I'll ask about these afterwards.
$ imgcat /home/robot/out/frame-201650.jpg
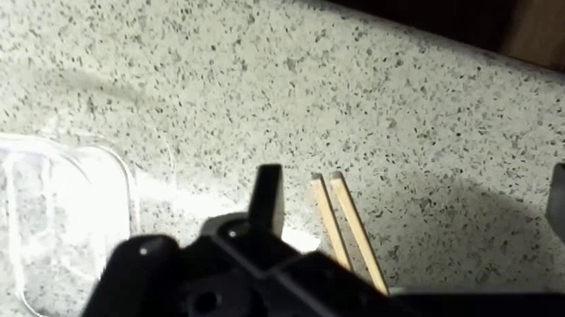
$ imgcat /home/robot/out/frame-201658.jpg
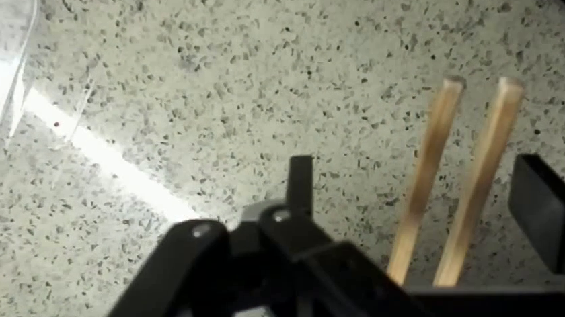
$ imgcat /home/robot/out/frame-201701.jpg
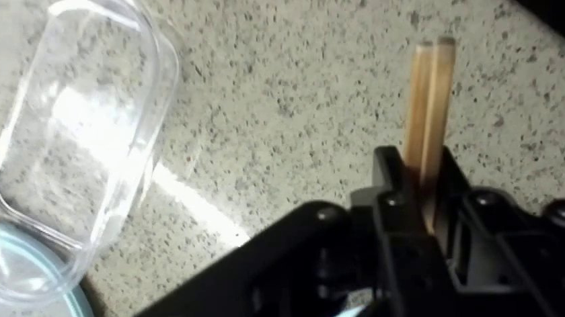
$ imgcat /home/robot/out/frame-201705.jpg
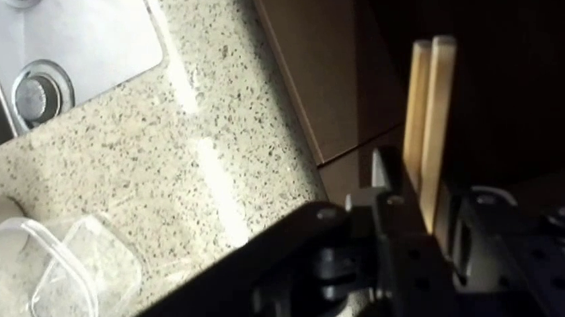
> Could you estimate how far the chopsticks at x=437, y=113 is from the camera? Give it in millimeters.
145
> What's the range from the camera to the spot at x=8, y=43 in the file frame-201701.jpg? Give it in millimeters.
351
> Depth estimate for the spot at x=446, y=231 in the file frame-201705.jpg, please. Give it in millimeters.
146
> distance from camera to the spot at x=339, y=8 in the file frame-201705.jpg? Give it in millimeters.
831
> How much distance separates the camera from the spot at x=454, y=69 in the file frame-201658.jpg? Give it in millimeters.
234
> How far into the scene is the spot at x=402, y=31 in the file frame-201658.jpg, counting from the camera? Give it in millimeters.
232
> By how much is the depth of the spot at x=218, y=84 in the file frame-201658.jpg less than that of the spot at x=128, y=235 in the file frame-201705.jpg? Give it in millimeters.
260
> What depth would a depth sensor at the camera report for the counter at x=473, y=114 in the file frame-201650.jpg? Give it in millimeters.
322
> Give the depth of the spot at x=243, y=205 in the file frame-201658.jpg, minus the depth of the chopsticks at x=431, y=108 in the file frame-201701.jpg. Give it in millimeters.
115
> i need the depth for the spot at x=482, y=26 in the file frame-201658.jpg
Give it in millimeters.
228
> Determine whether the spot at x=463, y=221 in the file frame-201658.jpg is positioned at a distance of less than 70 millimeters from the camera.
nope
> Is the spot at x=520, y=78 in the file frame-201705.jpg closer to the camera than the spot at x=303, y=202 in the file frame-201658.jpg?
nope
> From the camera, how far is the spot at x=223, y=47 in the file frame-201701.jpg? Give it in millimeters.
322
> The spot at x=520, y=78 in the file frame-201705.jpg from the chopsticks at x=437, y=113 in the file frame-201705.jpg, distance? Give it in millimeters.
1066
